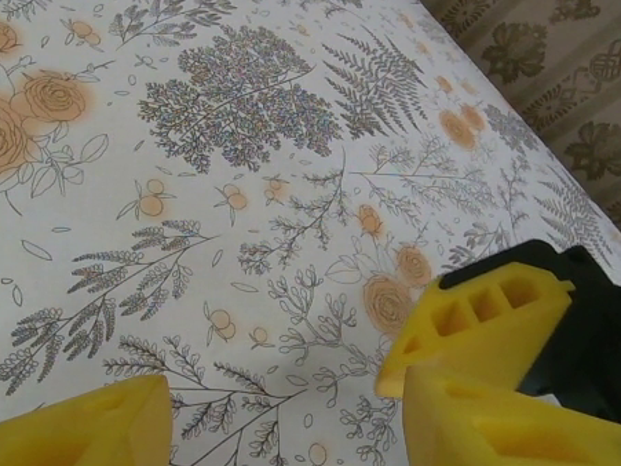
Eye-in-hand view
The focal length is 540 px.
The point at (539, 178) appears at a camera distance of 51 cm.
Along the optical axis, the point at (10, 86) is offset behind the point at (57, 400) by 4 cm.
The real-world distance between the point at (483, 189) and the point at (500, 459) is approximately 39 cm.
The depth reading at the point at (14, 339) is 18 cm.
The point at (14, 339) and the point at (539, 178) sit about 46 cm from each other.
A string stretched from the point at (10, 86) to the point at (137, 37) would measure 8 cm.
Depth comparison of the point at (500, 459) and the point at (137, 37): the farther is the point at (137, 37).
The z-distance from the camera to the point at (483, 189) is 43 cm.
